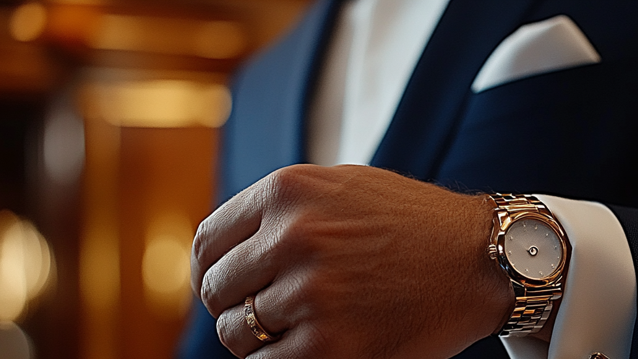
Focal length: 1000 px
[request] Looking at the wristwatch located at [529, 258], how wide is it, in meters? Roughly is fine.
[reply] 0.03 m wide.
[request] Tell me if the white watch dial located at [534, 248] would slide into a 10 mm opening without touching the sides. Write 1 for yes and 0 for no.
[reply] 0
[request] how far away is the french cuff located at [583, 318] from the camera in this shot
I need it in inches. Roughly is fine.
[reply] The depth is 16 in.
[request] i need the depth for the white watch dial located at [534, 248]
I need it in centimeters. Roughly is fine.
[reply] The camera is 41 cm from the white watch dial located at [534, 248].
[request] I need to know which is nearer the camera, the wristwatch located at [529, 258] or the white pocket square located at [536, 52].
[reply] The wristwatch is nearer.
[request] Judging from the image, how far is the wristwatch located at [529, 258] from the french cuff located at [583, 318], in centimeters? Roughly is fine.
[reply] Looks like 4 cm.
